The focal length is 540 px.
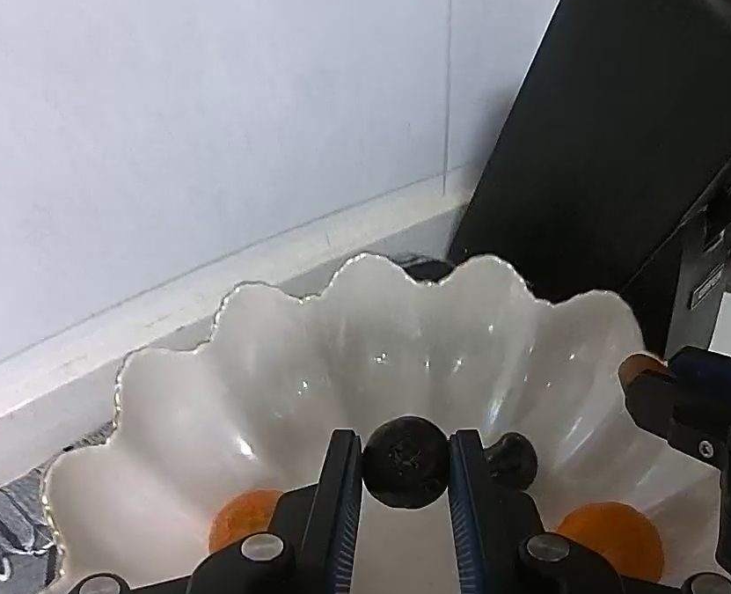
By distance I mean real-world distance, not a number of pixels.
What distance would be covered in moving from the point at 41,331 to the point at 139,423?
87mm

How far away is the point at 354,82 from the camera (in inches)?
11.19

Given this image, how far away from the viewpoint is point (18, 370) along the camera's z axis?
239mm

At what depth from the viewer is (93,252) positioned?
0.800ft

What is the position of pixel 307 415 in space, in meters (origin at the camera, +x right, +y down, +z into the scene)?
(-0.028, 0.057, 0.254)

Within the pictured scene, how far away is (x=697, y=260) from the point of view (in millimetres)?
226

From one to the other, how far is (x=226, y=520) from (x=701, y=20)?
10.36 inches

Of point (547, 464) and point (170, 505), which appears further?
point (547, 464)

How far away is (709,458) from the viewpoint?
0.112 metres

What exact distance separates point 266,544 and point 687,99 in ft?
0.686

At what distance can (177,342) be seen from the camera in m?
0.279

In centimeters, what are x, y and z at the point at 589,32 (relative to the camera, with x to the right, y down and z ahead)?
(9.6, -11.7, 20.2)

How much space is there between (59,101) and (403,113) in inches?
7.78

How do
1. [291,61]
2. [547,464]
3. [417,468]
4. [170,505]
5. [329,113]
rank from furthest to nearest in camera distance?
[329,113] → [291,61] → [547,464] → [170,505] → [417,468]

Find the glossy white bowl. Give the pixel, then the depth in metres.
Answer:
[270,379], 0.251 metres

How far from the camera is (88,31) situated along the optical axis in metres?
0.188

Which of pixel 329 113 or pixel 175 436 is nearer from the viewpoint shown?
pixel 175 436

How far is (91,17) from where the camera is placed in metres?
0.185
